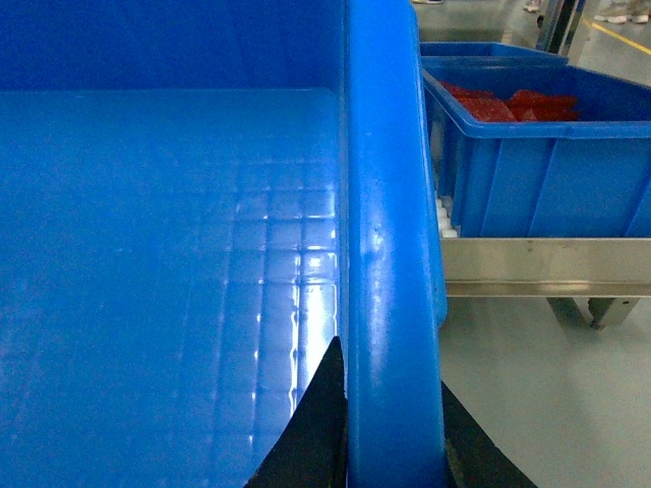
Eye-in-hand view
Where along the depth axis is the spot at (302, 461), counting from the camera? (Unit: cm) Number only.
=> 6.1
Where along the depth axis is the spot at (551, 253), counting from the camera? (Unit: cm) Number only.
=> 58.1
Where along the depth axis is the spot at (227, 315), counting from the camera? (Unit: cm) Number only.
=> 23.1
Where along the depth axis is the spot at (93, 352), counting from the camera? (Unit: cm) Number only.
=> 22.7
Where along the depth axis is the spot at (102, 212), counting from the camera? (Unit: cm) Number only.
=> 26.9
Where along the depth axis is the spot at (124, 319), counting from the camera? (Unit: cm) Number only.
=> 23.4
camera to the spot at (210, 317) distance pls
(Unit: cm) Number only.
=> 23.2
